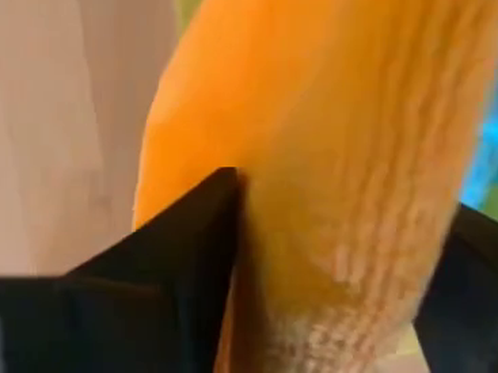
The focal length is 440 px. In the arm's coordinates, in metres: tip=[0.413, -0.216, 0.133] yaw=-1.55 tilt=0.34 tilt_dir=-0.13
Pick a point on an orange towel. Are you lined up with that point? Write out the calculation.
Orange towel: at (361, 115)
Going straight down, the gripper lands at: (307, 205)
Error right in the image ≈ 0.002 m
Error up in the image ≈ 0.022 m
Image right, in the arm's axes = (cos(yaw), sin(yaw)) = (cos(-1.55), sin(-1.55)) = (0.021, -1.000)
Image up, in the arm's axes = (-sin(yaw), cos(yaw)) = (1.000, 0.021)
Move = error right × image right + error up × image up = 0.002 × (0.021, -1.000) + 0.022 × (1.000, 0.021) = (0.022, -0.002) m
Goal = tip + move = (0.413, -0.216) + (0.022, -0.002) = (0.435, -0.218) m
Distance to move = √(0.022² + (-0.002)²) = 0.022 m
Lined up (within 0.02 m)? 0.022 ≥ 0.02, so no
